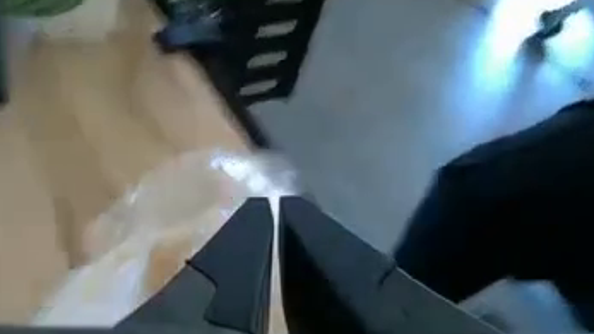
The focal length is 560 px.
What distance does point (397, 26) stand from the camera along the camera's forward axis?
2068mm

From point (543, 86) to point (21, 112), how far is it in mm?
1922

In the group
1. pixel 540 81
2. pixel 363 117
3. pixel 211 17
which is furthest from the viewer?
pixel 540 81

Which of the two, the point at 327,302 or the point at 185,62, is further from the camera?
the point at 185,62

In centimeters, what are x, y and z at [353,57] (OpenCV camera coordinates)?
(17.8, -36.1, 183.5)

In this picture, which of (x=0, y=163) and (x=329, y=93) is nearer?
(x=0, y=163)

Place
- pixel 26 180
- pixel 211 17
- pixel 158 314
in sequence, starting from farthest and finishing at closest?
pixel 211 17 → pixel 26 180 → pixel 158 314

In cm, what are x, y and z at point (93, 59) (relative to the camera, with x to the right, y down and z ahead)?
(-16.2, -8.5, 41.8)

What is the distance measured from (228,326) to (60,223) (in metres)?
0.279

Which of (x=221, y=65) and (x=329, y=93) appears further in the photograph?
(x=329, y=93)

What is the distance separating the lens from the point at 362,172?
1.441 meters

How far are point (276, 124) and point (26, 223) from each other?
47.70 inches

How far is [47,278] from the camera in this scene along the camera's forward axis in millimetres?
281

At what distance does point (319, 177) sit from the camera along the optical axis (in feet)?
4.564

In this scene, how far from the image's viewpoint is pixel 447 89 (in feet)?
5.991

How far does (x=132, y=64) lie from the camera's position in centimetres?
42.7

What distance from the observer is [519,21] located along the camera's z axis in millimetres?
2326

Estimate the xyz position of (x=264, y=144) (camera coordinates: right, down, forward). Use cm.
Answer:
(-2.5, -1.6, 39.7)

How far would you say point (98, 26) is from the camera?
42.0 cm

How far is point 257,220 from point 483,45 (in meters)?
2.173

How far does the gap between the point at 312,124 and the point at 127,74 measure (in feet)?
3.723

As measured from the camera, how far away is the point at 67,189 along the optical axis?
325mm

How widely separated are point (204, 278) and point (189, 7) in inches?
20.02
